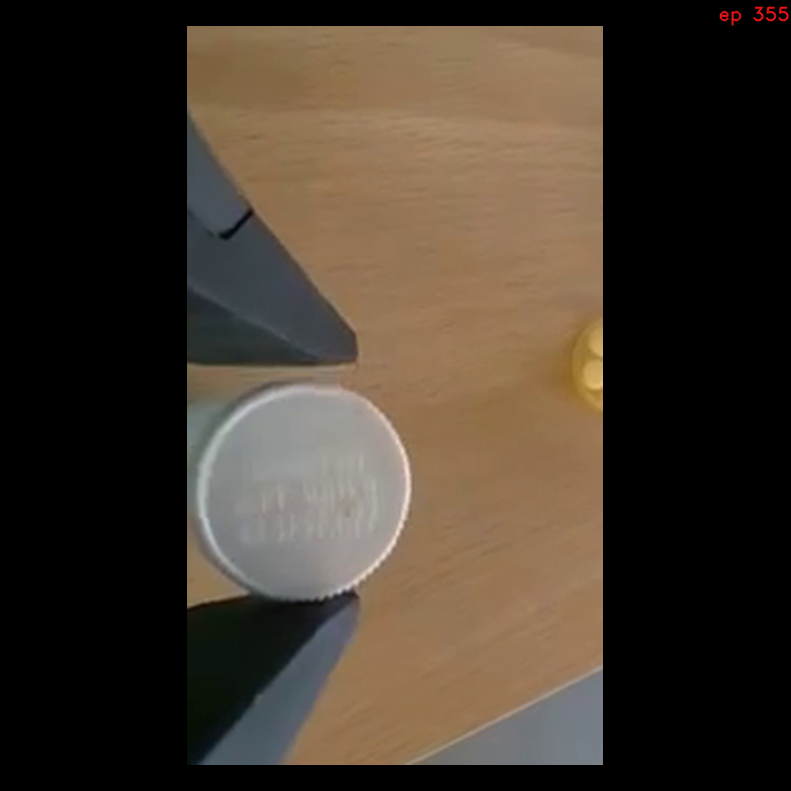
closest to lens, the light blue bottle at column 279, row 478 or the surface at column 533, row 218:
The light blue bottle at column 279, row 478
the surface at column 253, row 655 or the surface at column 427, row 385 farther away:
The surface at column 427, row 385
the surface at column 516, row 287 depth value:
0.179 m
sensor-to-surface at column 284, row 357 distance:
0.091 m
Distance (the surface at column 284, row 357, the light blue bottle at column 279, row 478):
0.014 m
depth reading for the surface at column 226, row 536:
0.093 m
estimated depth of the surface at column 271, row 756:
0.079 m
